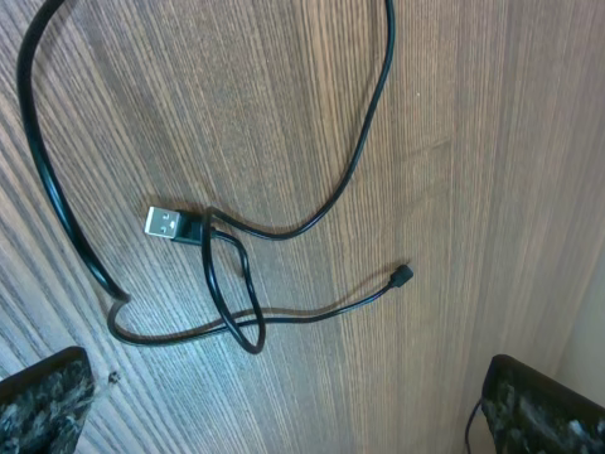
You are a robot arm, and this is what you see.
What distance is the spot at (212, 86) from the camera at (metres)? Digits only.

0.171

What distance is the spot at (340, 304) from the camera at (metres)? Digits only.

0.281

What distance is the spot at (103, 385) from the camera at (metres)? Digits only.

0.207

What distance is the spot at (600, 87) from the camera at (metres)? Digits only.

0.338

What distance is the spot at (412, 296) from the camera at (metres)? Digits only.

0.325

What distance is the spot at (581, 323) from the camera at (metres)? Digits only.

0.585

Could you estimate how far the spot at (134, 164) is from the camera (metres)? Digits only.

0.168

